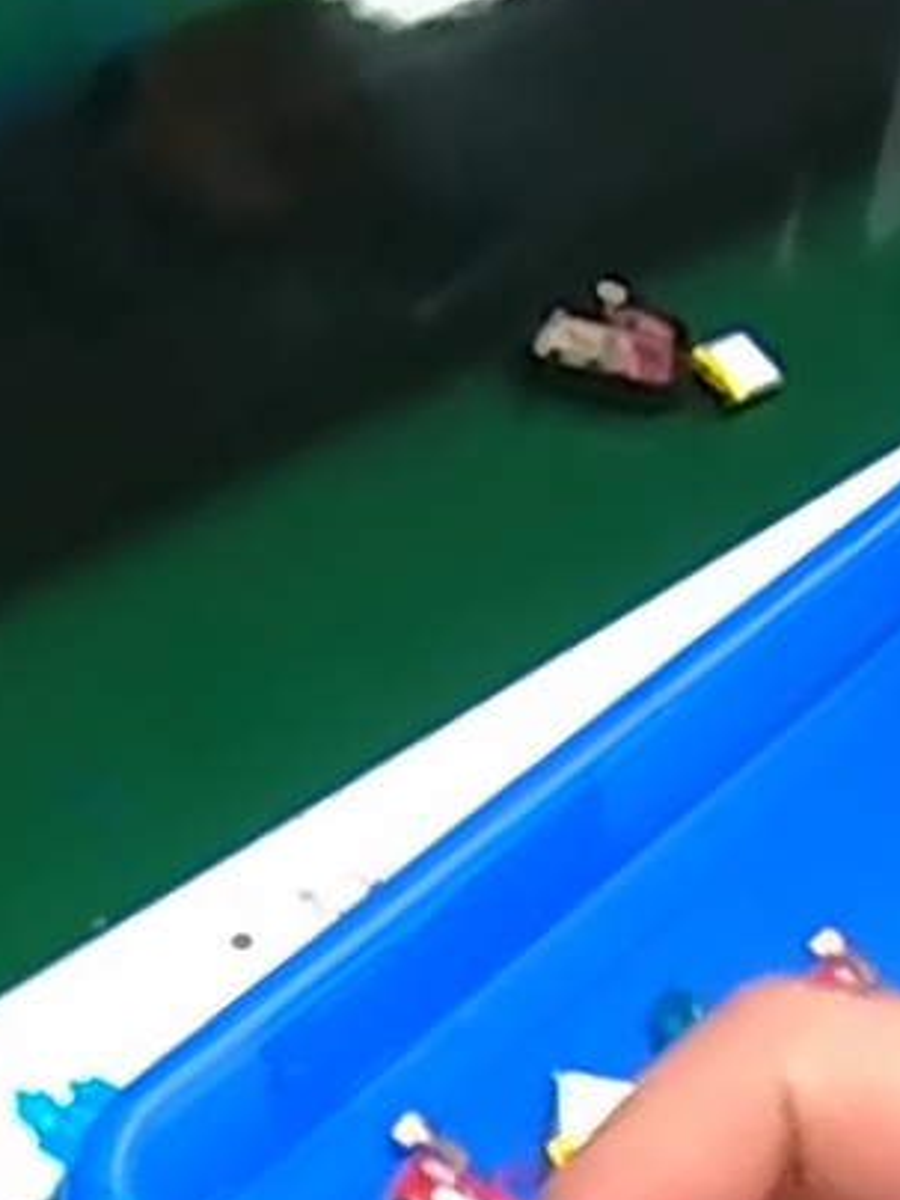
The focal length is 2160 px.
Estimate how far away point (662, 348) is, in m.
0.583
